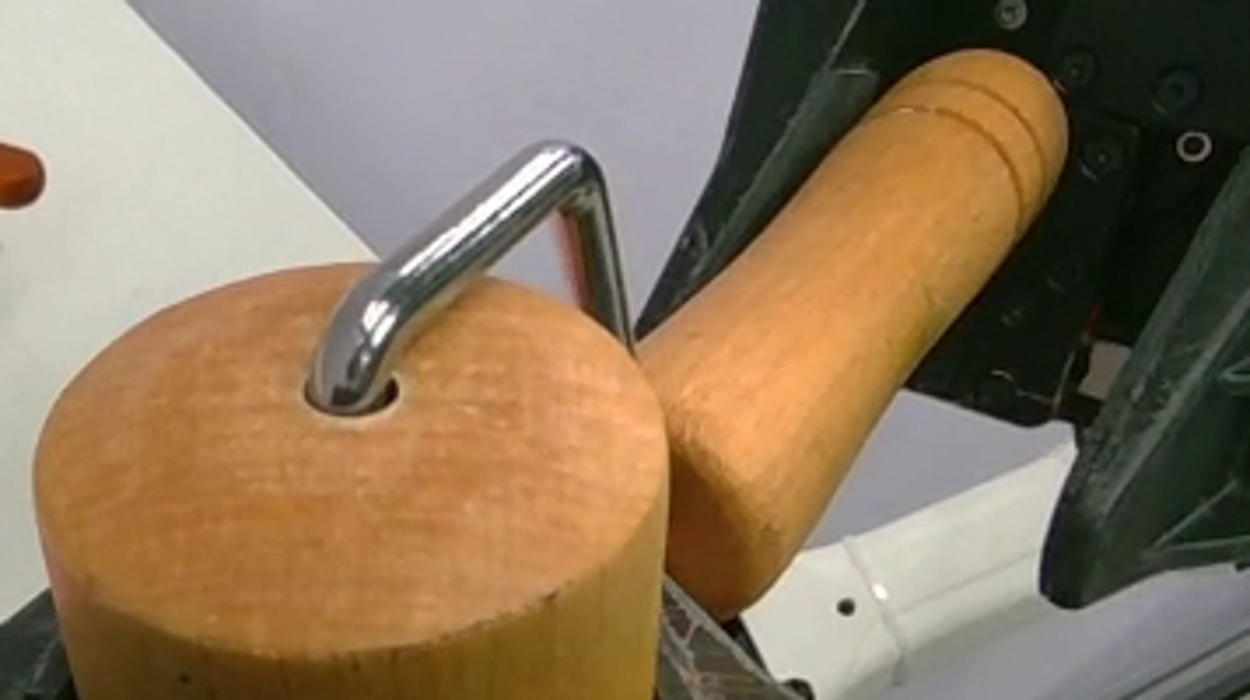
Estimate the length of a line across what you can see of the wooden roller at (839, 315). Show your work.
True size ≈ 2.4 cm
Edge pixels: (746, 249), (911, 367)
Apparent size = √((911 - 746)² + (367 - 249)²) = 203 px
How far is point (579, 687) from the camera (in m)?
0.09
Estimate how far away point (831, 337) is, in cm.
16.6
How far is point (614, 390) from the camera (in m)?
0.10
